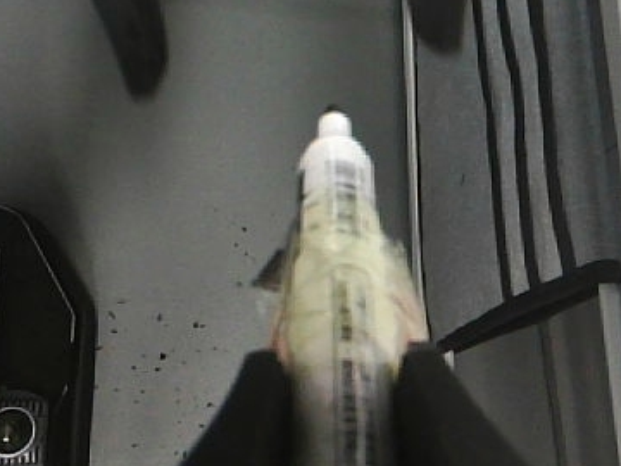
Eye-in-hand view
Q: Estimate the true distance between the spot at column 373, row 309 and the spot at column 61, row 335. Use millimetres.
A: 883 millimetres.
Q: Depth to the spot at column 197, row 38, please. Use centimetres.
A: 120.8 centimetres.
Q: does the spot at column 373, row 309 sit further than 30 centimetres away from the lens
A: No.
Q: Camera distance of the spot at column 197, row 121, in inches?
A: 46.1 inches.
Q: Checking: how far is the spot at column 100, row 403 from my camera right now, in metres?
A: 1.045 metres.
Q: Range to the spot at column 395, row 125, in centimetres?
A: 120.3 centimetres.
